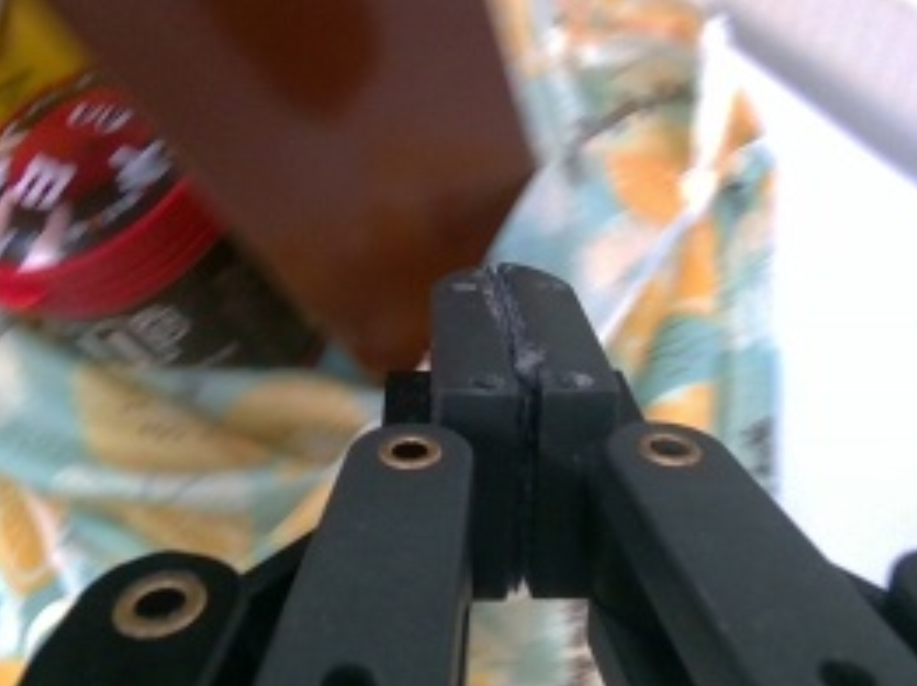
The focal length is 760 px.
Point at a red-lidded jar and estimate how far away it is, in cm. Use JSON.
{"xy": [92, 239], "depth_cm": 15.0}
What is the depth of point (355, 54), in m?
0.102
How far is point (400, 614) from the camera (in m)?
0.054
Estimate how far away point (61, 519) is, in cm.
18.7
